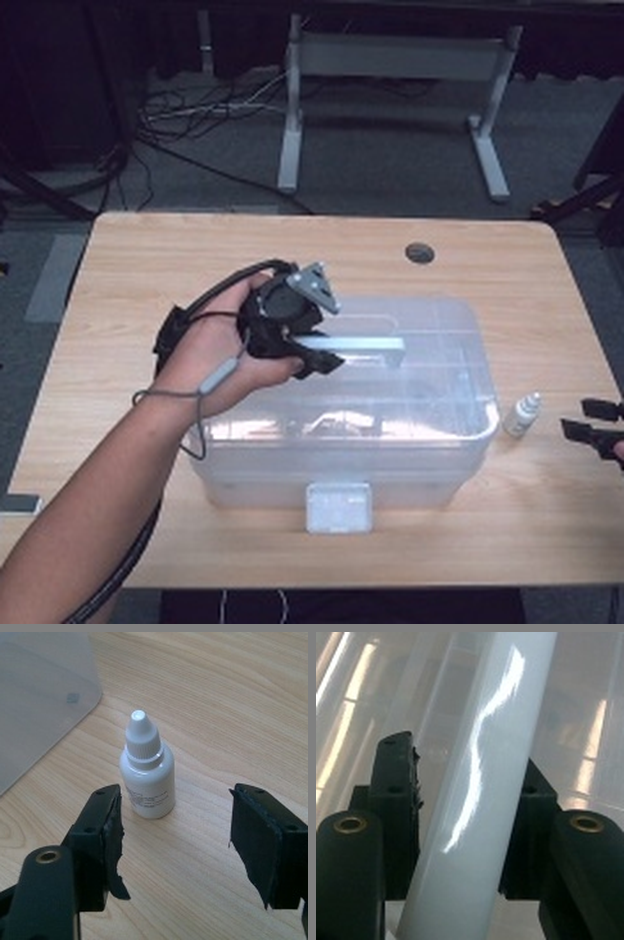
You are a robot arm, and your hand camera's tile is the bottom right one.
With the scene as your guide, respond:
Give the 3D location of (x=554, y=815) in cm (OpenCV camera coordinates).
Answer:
(1.8, 0.6, 8.7)

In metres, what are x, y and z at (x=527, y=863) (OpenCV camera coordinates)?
(0.012, 0.017, 0.088)

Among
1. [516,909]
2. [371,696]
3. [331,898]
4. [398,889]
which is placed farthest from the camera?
[371,696]

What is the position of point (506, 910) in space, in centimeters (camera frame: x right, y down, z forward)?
(2.4, 8.6, 27.4)

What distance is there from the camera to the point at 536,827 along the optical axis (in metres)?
0.086

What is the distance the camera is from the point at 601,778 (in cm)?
31.3

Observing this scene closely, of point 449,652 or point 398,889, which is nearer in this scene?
point 398,889

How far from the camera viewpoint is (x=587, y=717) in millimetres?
327

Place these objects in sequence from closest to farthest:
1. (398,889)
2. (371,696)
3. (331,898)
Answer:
1. (331,898)
2. (398,889)
3. (371,696)

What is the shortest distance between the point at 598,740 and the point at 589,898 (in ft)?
0.904

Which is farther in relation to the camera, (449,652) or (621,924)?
(449,652)

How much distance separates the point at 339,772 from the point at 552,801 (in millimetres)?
237

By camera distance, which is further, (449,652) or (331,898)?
(449,652)

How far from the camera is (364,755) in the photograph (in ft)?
0.974

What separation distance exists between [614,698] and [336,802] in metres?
0.242

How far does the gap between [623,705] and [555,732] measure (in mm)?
63

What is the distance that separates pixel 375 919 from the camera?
54 mm

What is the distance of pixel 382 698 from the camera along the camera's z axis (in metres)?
0.313

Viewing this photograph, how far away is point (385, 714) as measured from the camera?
30.9 cm

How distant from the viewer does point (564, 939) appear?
0.245 feet

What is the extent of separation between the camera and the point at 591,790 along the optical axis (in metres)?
0.309

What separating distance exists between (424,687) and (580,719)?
13.0cm

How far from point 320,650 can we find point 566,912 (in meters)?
0.322
